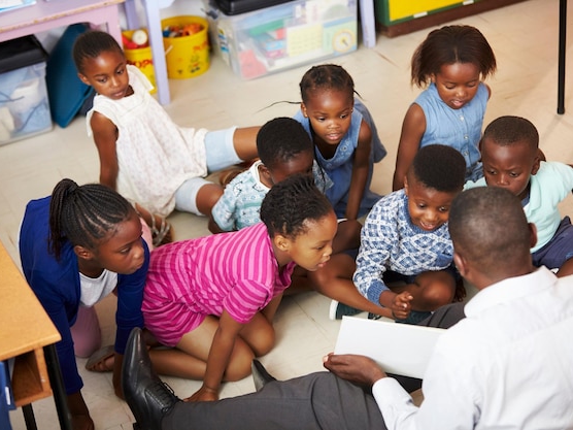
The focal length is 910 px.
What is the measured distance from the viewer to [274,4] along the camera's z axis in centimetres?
369

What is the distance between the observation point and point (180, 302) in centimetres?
236

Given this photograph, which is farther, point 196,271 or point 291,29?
point 291,29

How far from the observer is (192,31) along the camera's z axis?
3879 mm

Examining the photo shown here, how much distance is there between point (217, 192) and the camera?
2929 mm

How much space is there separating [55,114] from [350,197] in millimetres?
1424

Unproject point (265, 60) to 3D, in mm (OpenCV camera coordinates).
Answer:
(-88, -647, 3811)

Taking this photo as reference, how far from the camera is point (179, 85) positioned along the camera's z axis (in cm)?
386

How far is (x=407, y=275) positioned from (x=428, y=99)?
0.55m

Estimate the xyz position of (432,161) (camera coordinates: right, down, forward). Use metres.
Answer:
(0.35, -0.13, 2.21)

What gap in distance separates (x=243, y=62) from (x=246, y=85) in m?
0.10

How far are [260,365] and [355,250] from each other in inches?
21.8

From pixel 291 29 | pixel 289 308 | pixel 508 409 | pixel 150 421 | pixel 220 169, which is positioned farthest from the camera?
pixel 291 29

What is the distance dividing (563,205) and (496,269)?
58.0 inches

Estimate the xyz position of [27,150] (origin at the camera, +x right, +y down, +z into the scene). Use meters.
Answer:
(-0.99, -0.25, 3.46)

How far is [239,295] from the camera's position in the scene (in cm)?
221

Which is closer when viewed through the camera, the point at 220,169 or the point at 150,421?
the point at 150,421

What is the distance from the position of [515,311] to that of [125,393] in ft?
3.45

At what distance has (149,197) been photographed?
2993 millimetres

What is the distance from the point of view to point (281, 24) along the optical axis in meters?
3.77

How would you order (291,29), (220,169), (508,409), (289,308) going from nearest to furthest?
1. (508,409)
2. (289,308)
3. (220,169)
4. (291,29)

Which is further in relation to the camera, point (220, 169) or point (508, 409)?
point (220, 169)

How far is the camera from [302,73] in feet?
12.6
